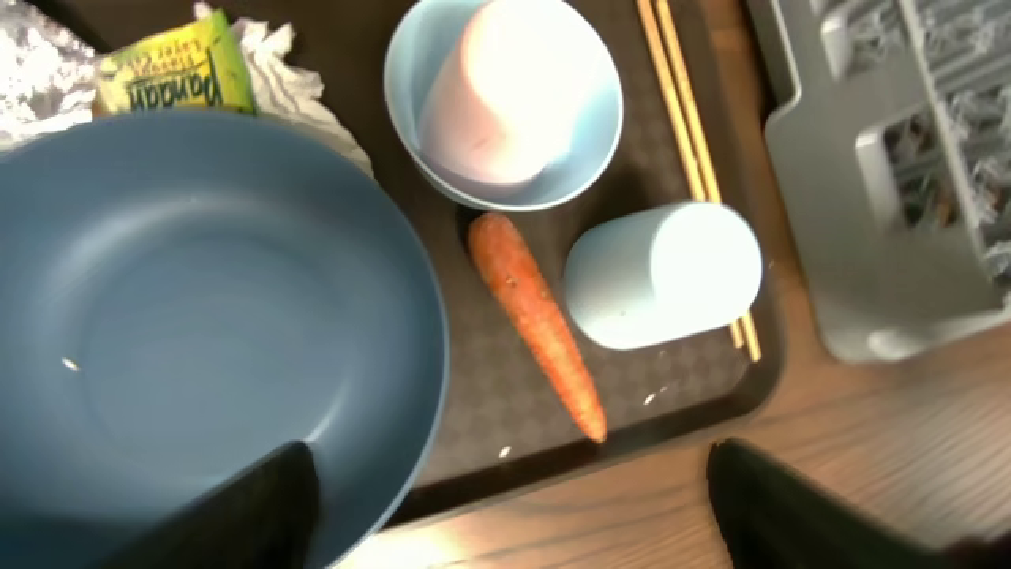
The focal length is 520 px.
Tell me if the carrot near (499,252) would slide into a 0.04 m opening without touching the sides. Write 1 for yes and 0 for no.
1
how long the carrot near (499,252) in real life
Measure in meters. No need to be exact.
It's 0.14 m long.
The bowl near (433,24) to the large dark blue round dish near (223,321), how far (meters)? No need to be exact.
Best guess: 0.17 m.
